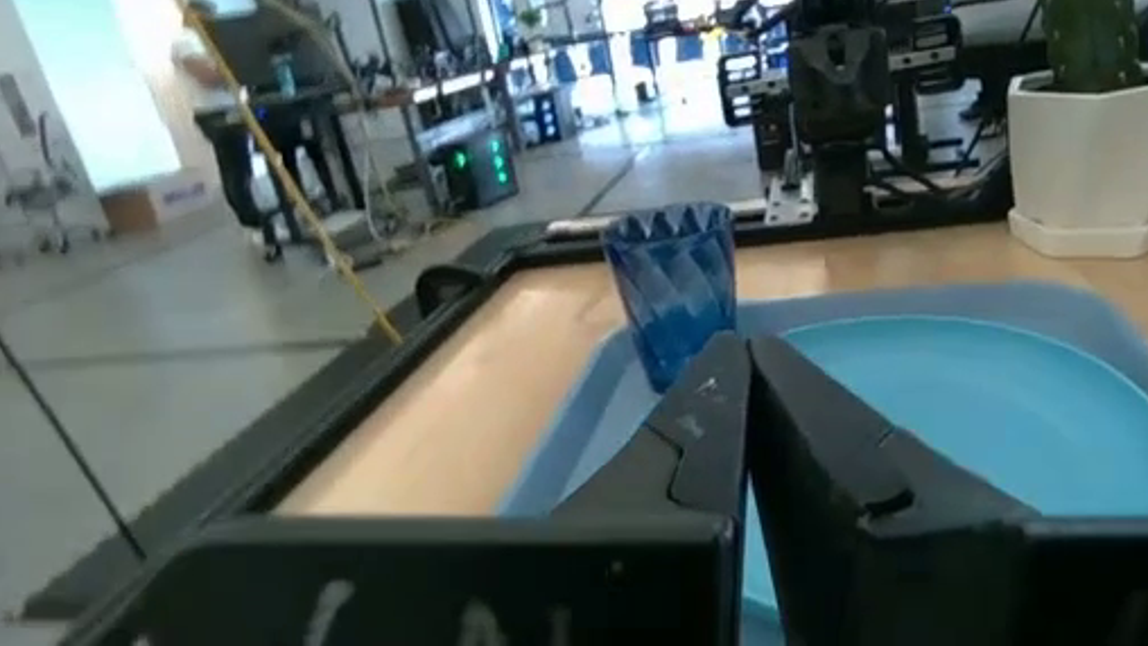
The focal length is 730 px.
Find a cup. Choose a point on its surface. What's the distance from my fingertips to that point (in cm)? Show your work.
Where the fingertips would meet: pixel (754, 374), depth ≈ 11.0 cm
Cup: pixel (674, 292), depth ≈ 48.7 cm
Ahead = object depth - fingertip depth = 48.7 - 11.0 = 37.7 cm
Right of the fingertips ≈ -1.8 cm
Down from the fingertips ≈ 1.1 cm
Distance = √(ahead² + right² + down²) = √(37.7² + (-1.8)² + 1.1²) = 37.8 cm
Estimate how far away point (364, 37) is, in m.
5.32
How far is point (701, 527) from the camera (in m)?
0.04
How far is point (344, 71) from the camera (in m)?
4.77
